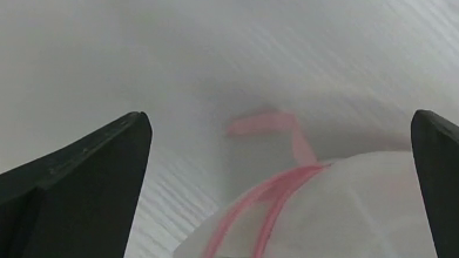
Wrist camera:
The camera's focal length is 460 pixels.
Estimate how far the pouch @ (346, 252) sits to the left or right of the gripper tips. Measure in millimeters.
Answer: 29 mm right.
